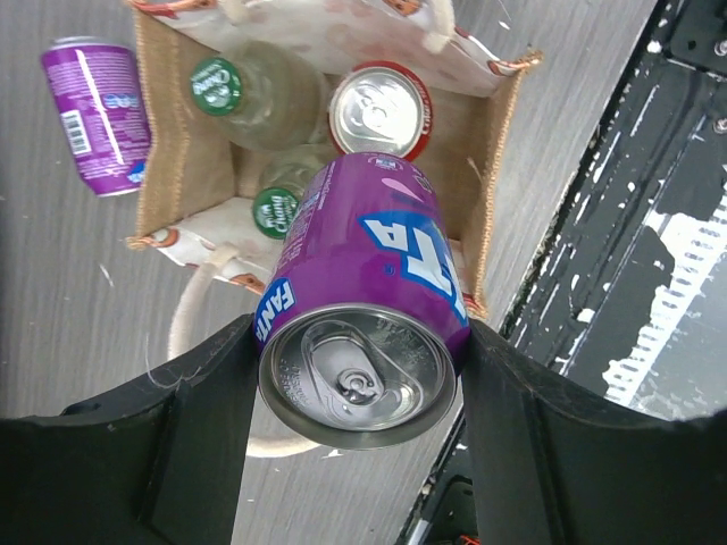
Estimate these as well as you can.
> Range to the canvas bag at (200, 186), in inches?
11.8 inches from the camera.
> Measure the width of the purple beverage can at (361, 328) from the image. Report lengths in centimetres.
Looks like 5.6 centimetres.
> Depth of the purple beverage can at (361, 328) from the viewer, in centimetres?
I'd say 11.2 centimetres.
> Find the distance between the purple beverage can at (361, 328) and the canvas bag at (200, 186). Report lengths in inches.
Just about 9.0 inches.
